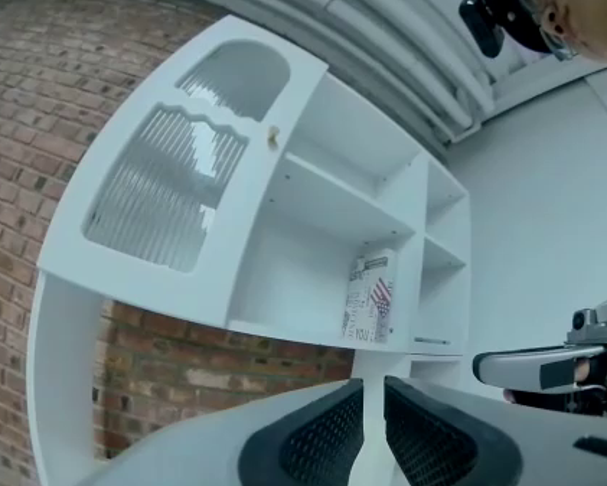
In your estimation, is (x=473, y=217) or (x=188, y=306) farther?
(x=473, y=217)

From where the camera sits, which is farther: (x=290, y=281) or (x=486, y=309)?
(x=486, y=309)

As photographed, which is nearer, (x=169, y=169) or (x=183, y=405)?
(x=169, y=169)

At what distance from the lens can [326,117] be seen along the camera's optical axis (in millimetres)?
639

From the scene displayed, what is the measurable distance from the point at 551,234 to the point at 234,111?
3.827ft

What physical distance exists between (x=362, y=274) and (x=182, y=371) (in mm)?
568

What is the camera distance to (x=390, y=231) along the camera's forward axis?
1.869 ft

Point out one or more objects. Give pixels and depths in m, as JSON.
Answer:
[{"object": "box", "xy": [369, 294], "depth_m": 0.555}]

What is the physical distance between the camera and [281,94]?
0.427m

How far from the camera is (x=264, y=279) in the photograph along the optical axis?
0.590 m

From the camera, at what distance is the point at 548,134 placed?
631 mm

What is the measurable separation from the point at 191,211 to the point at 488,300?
1.105m

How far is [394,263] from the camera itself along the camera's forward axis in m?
0.545

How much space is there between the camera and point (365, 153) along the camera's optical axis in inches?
28.67

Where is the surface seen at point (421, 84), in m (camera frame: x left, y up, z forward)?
(-0.534, 0.827, 0.879)

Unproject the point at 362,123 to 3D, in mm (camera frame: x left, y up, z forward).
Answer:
(-163, 372, 620)

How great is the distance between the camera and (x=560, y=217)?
20.55 inches

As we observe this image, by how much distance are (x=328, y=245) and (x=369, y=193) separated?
0.281m
